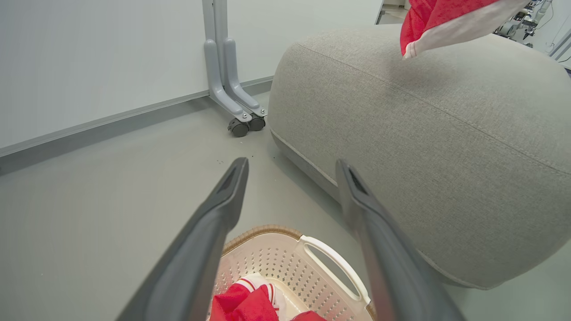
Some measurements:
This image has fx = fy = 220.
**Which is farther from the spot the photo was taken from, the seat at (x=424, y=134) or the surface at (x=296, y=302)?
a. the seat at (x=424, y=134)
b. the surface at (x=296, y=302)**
b

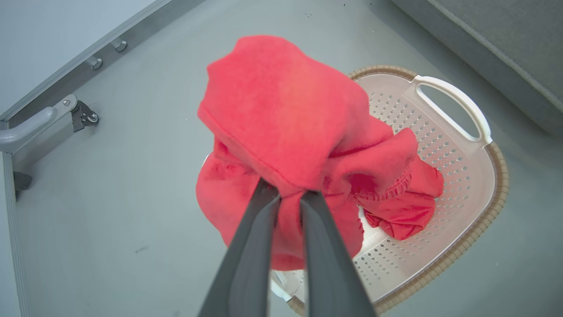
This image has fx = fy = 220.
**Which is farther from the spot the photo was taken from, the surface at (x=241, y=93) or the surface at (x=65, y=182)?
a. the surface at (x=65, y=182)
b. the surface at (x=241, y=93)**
a

